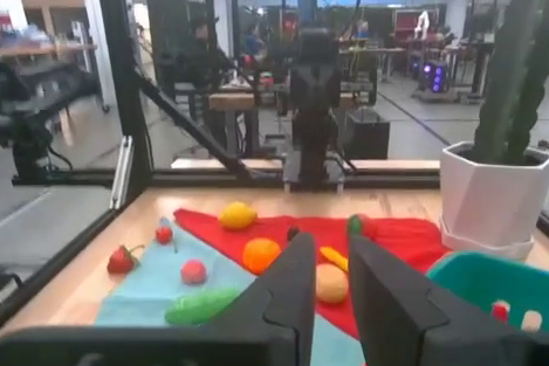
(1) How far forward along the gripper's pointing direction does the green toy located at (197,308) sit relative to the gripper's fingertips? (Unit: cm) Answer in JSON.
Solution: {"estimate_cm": 24.2}
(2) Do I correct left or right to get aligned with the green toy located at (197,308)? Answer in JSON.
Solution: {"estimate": "left"}
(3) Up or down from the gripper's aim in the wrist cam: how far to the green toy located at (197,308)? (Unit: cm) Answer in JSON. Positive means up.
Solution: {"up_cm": -19.8}
